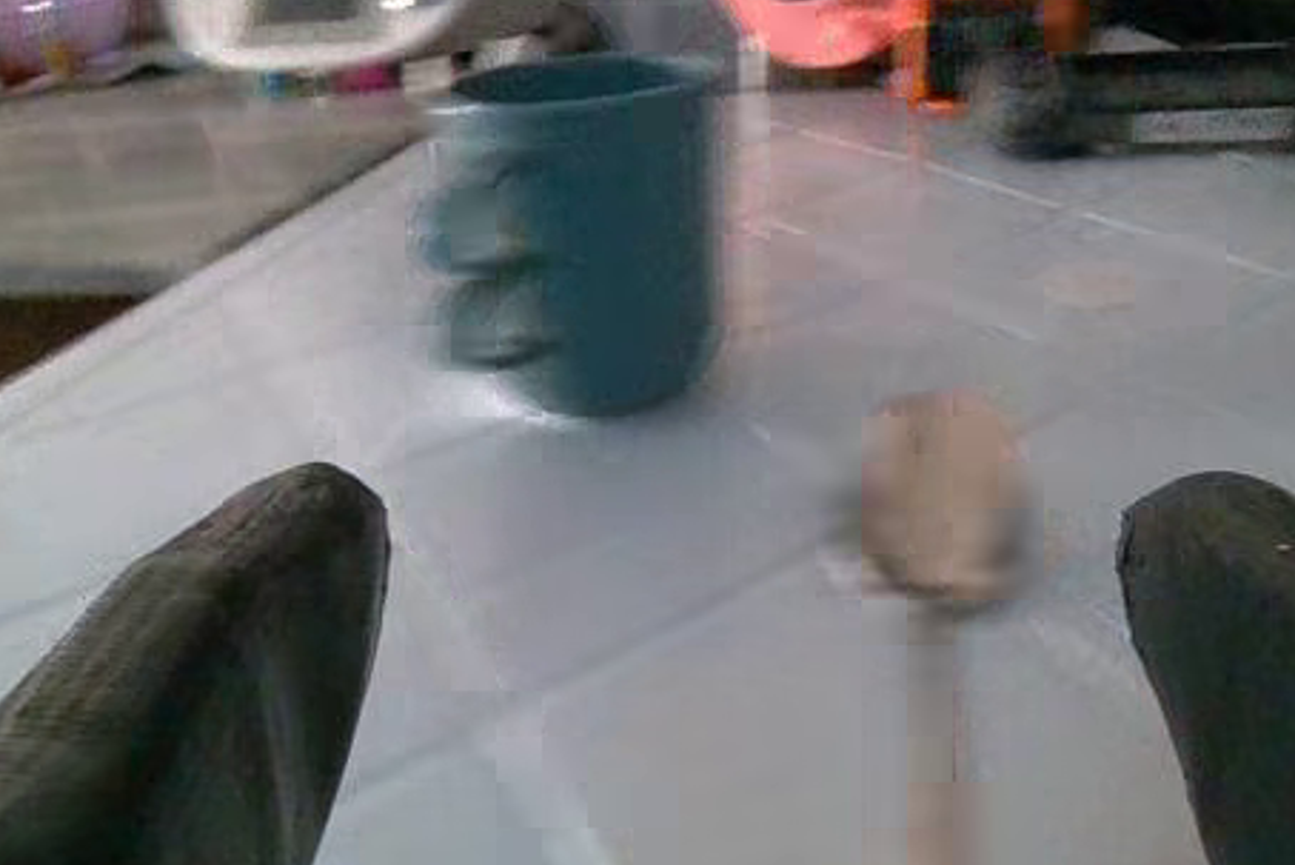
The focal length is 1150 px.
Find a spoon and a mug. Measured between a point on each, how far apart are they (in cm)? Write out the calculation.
Spoon: pixel (937, 523), depth ~ 24.9 cm
Mug: pixel (577, 224), depth ~ 28.9 cm
Difference across the image ~ 10.9 cm
Depth difference = 28.9 - 24.9 = 4.0 cm
Total distance = sqrt(difference across the image**2 + depth difference**2) = sqrt(10.9**2 + 4.0**2) = 11.6 cm
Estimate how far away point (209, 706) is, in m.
0.067
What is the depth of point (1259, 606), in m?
0.081
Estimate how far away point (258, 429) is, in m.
0.342
